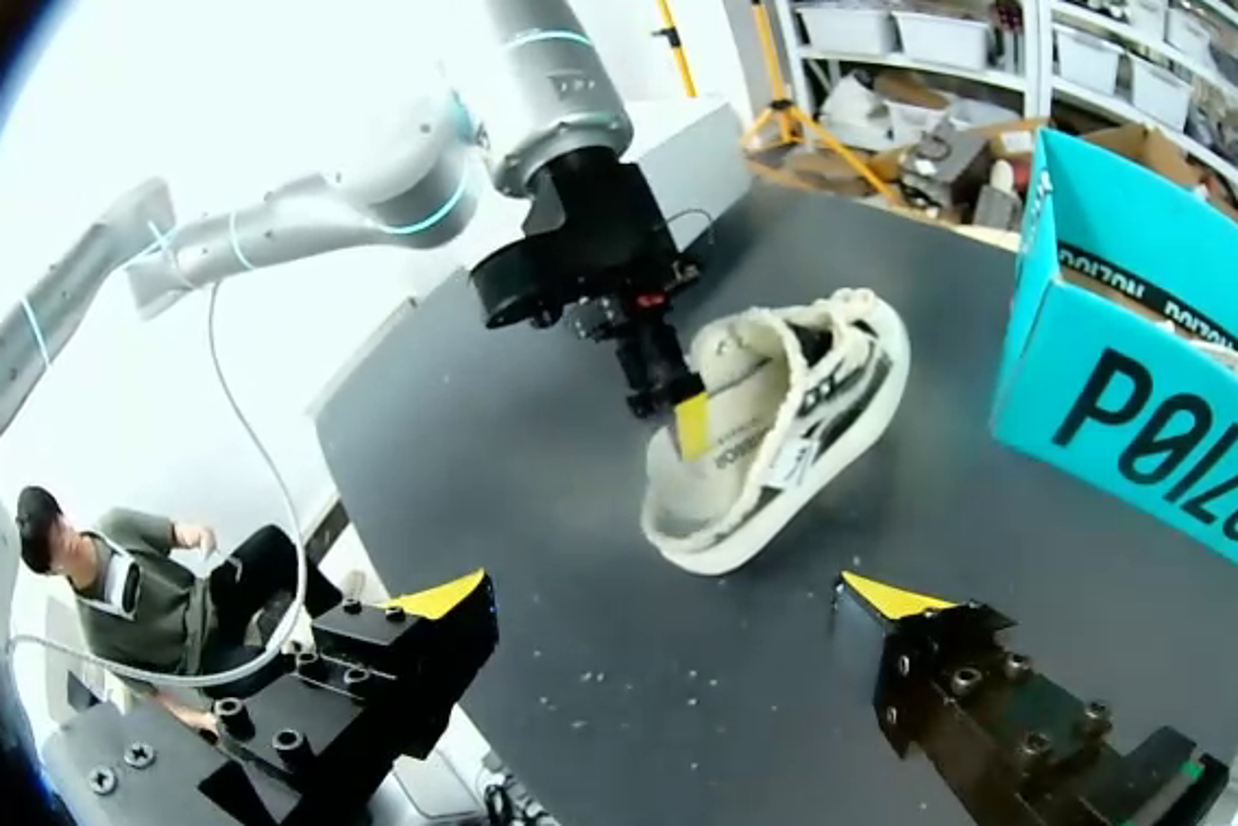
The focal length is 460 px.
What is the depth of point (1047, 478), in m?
0.256
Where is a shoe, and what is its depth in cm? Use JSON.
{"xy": [807, 382], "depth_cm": 24.7}
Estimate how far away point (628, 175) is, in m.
0.239
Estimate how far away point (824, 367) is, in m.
0.259
